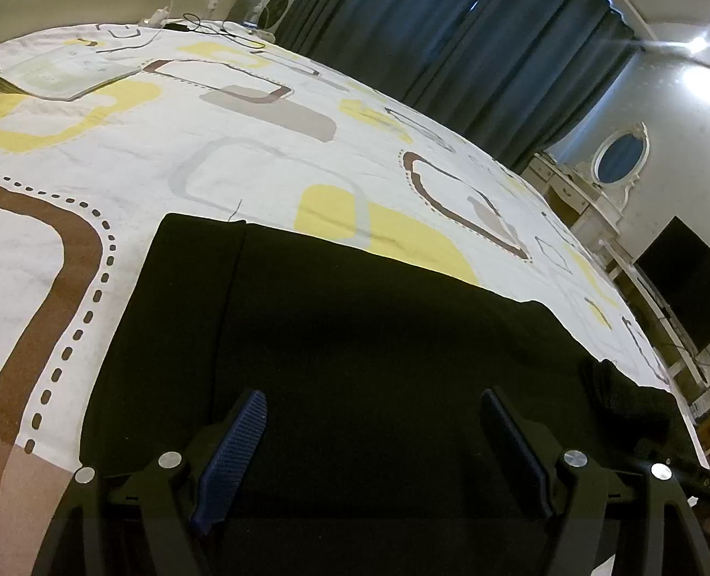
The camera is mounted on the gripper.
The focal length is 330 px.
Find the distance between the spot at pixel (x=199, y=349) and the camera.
11.3cm.
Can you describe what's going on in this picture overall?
A piece of black fabric, possibly a garment, lies spread on a white bed sheet with yellow, brown and grey rounded shapes. Two gripper fingers with blue ridged pads reach in from the bottom edge. In the tilted background there are dark curtains, a pale dressing table with an oval mirror, and a dark screen.
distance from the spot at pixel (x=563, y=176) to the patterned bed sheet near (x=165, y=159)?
303.5cm.
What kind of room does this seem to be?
A bedroom
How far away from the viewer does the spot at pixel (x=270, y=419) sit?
11.0cm.
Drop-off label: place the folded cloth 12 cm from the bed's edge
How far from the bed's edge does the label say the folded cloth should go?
12 cm
